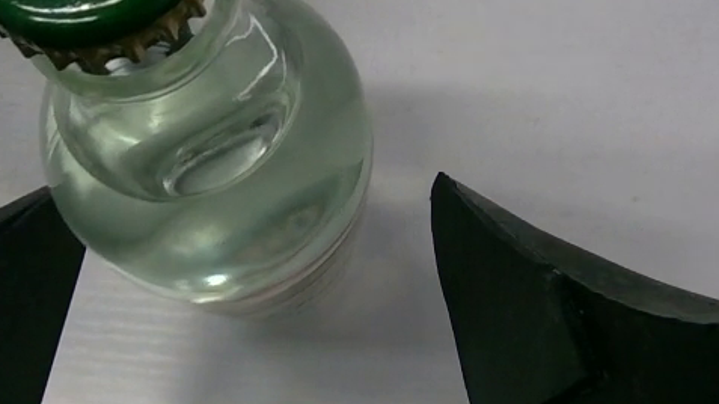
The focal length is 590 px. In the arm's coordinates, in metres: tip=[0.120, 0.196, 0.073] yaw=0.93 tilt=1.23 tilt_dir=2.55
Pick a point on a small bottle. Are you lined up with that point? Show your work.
Small bottle: at (205, 131)
Going straight down, the gripper lands at: (259, 193)
Gap right in the image ≈ 0.007 m (measured in the arm's xy plane; from this camera angle, the point appears left of the landing spot)
Gap up in the image ≈ -0.009 m (measured in the arm's xy plane; from this camera angle, the point appears above the landing spot)
Image right, in the arm's axes = (cos(yaw), sin(yaw)) = (cos(0.93), sin(0.93)) = (0.598, 0.802)
Image up, in the arm's axes = (-sin(yaw), cos(yaw)) = (-0.802, 0.598)
Move = gap right × image right + gap up × image up = 0.007 × (0.598, 0.802) + (-0.009) × (-0.802, 0.598) = (0.011, 0.000) m
Goal = tip + move = (0.120, 0.196) + (0.011, 0.000) = (0.131, 0.196) m
Length of the move = √(0.011² + 0.000²) = 0.011 m
Lined up (within 0.02 m)? 0.011 < 0.02, so yes
